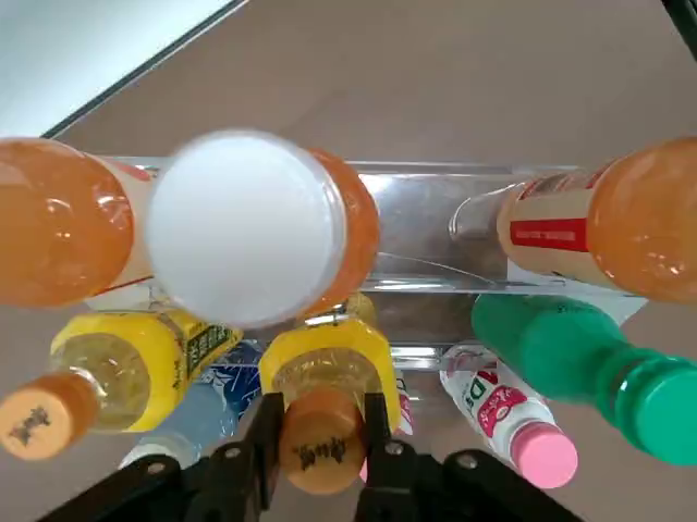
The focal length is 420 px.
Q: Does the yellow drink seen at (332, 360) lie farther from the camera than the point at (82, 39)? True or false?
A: false
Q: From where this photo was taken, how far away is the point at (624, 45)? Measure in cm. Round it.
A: I'd estimate 45 cm.
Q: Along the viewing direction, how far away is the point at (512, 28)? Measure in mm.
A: The point at (512, 28) sits about 448 mm away.
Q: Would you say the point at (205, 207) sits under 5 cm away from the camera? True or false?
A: false
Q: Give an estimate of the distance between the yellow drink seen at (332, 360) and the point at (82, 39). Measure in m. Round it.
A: Around 0.48 m.
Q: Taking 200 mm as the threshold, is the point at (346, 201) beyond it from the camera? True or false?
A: false
